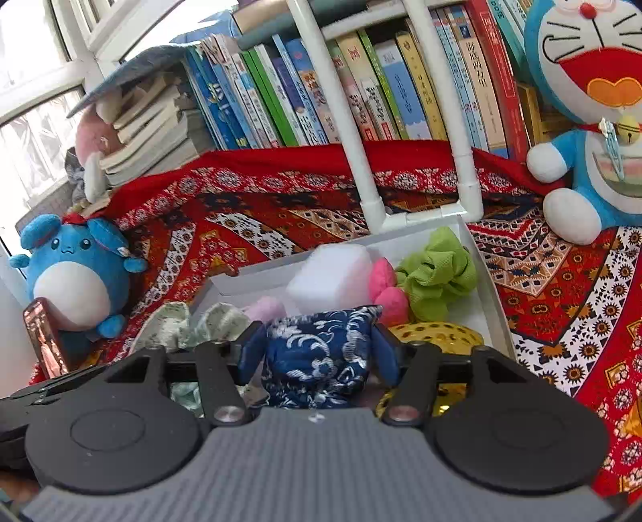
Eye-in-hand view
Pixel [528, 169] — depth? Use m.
0.228
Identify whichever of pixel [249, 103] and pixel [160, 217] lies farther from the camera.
pixel [160, 217]
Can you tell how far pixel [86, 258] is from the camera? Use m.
0.366
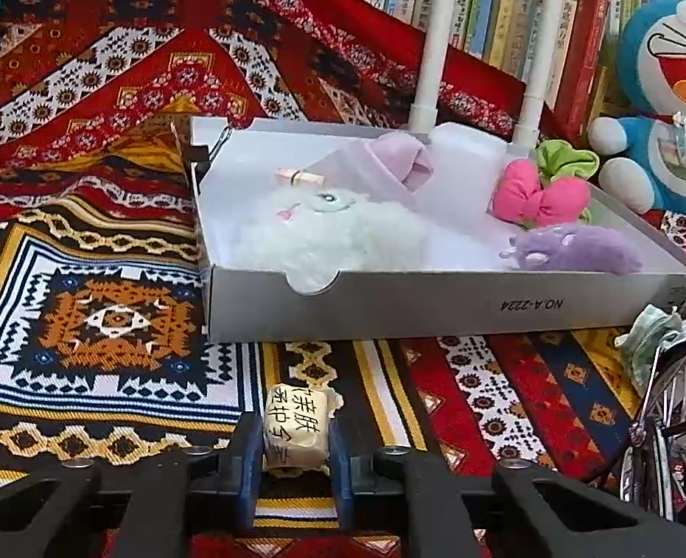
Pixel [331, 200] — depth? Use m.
0.253
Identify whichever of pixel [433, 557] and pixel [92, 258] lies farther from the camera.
pixel [92, 258]
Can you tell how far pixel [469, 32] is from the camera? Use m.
0.504
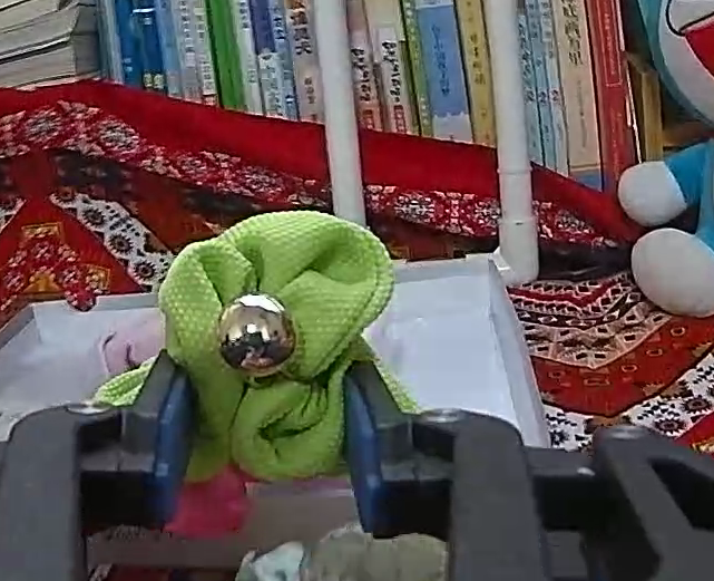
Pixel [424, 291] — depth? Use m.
0.497
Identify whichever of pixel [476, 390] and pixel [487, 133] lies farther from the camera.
pixel [487, 133]
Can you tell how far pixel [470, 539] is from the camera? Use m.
0.073
